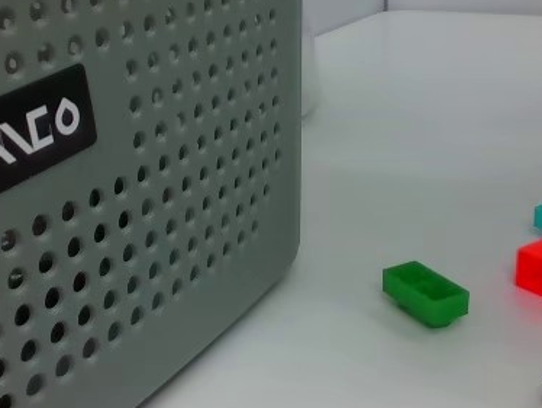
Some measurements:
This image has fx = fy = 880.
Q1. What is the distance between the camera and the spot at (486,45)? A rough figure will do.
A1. 0.74 m

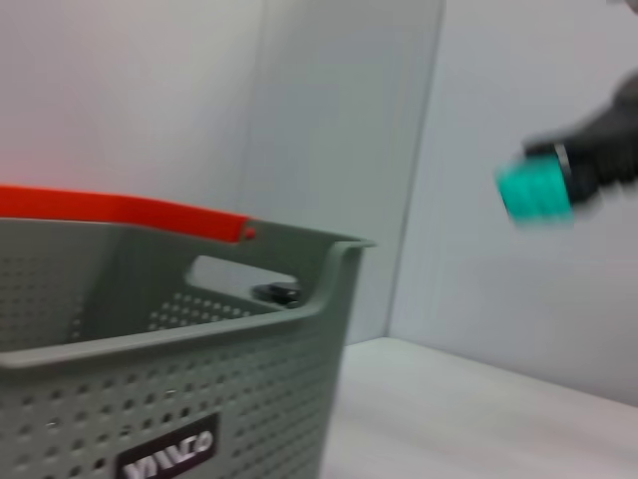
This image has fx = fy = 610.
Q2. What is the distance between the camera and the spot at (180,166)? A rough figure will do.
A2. 0.57 m

